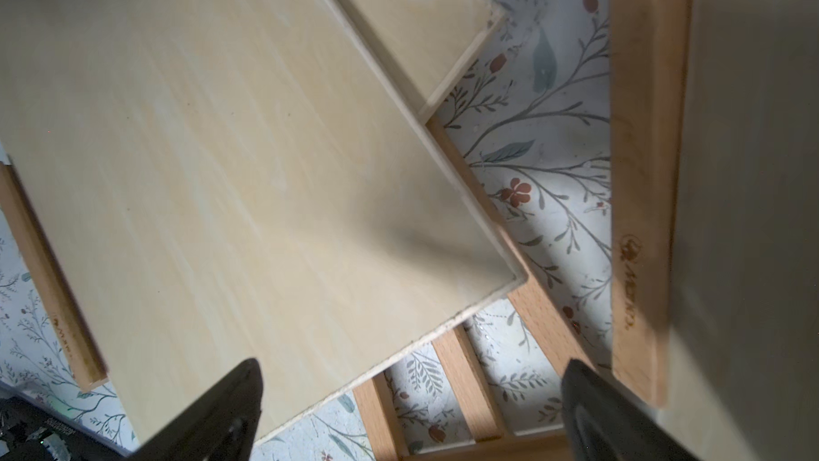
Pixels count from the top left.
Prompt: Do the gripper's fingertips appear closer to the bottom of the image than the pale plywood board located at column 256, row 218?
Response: yes

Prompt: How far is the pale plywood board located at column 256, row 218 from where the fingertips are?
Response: 10.6 cm

